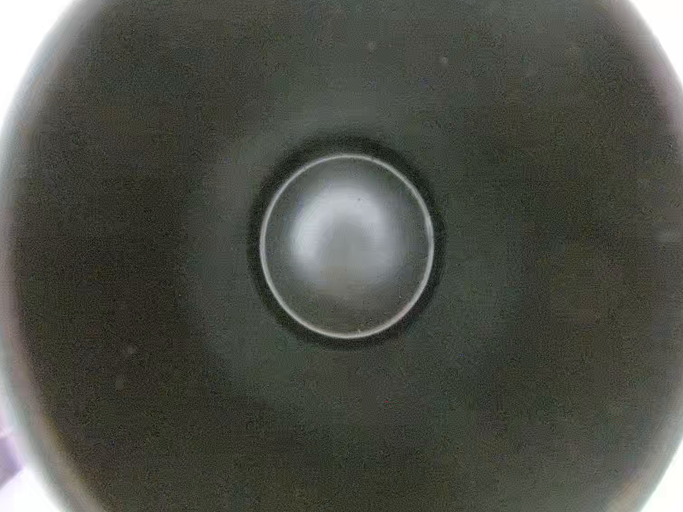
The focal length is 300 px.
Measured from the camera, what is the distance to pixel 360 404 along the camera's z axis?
115 millimetres

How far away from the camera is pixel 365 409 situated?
4.41 inches

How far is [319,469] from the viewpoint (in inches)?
3.49

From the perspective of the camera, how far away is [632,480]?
58 millimetres

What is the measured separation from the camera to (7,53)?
152 millimetres

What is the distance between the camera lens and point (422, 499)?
0.075 m

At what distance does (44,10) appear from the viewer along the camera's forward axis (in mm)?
152

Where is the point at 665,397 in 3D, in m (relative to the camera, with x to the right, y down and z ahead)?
(0.062, 0.025, 0.057)

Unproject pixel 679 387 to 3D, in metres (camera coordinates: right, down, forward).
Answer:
(0.065, 0.024, 0.057)

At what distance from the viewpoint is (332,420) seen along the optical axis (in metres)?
0.110

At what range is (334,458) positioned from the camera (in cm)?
9.3
